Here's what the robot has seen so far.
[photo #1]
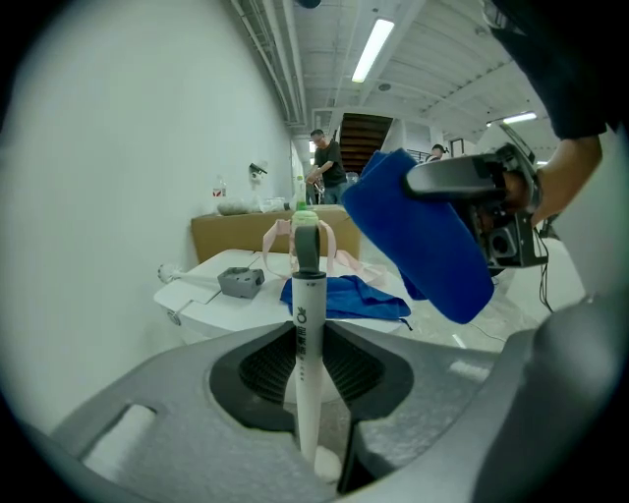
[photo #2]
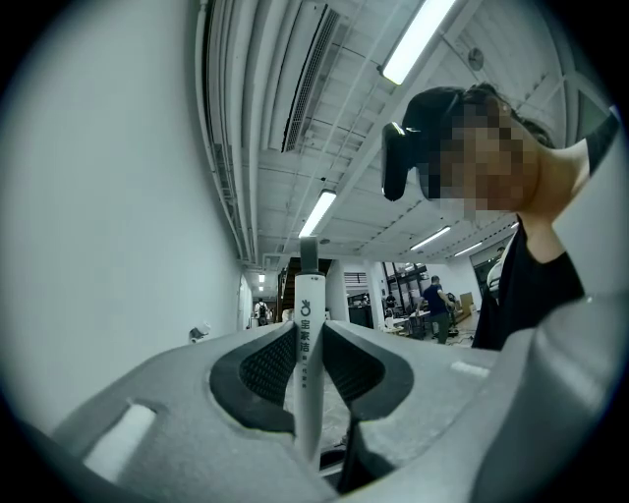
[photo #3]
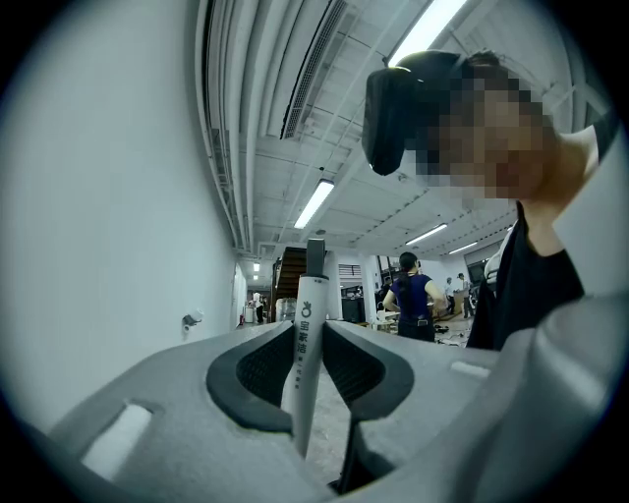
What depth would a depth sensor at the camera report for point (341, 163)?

About 1809mm.

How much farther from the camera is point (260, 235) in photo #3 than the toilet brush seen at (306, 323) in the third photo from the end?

3466mm.

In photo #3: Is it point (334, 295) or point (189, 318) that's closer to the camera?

Point (189, 318).

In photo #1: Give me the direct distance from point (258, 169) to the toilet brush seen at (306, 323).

About 1603mm.

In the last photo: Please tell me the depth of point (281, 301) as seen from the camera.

About 4242mm.

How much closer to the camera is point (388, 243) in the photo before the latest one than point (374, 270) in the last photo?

612mm.

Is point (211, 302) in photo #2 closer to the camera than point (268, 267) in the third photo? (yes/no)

Yes.

